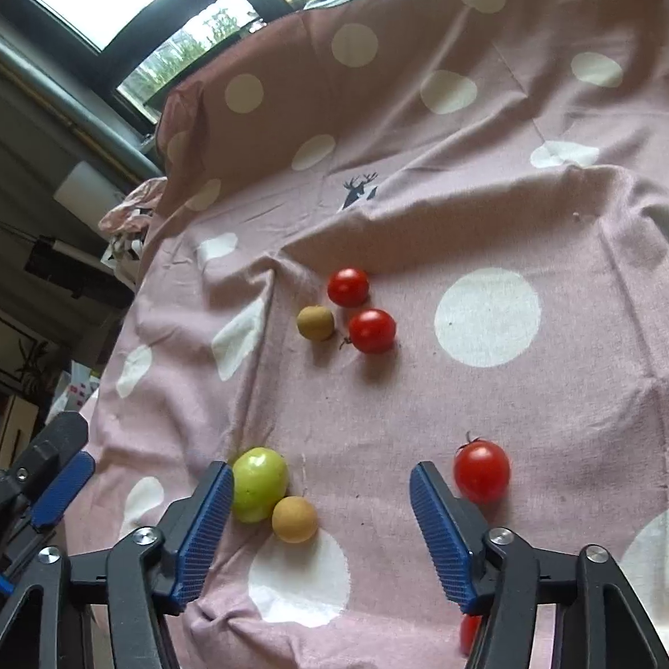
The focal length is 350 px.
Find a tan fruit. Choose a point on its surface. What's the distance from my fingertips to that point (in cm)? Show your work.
Where the fingertips would meet: at (325, 473), depth ~ 12.9 cm
Tan fruit: at (315, 321), depth ~ 24.0 cm
Ahead = object depth - fingertip depth = 24.0 - 12.9 = 11.1 cm
Right of the fingertips ~ -0.6 cm
Down from the fingertips ~ -7.5 cm
Straight-line distance = sqrt(ahead**2 + right**2 + down**2) = sqrt(11.1**2 + (-0.6)**2 + (-7.5)**2) = 13.4 cm
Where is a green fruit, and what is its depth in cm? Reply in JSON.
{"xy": [261, 473], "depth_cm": 19.4}
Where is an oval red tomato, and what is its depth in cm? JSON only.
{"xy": [480, 465], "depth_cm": 14.0}
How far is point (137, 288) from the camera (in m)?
0.535
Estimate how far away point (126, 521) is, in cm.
27.1
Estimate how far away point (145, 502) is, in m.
0.275
